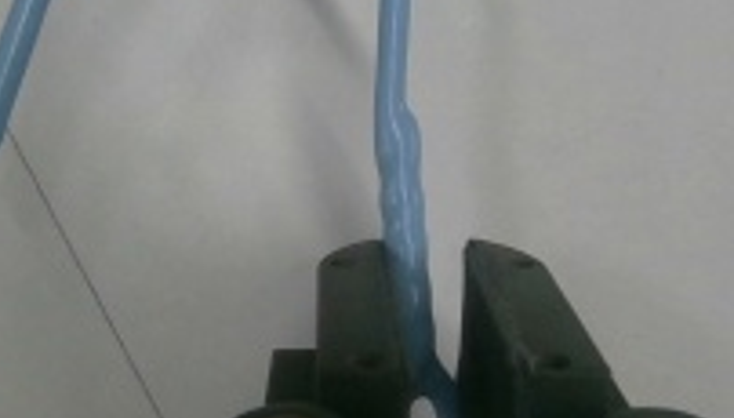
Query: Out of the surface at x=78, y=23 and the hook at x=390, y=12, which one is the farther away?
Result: the surface at x=78, y=23
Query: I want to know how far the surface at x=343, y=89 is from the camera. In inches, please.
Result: 5.3in
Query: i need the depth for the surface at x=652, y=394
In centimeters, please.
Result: 12.7cm
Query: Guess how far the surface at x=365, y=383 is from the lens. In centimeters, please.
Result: 7.2cm
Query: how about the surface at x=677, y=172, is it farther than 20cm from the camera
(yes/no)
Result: no
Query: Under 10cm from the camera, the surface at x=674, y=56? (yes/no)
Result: no
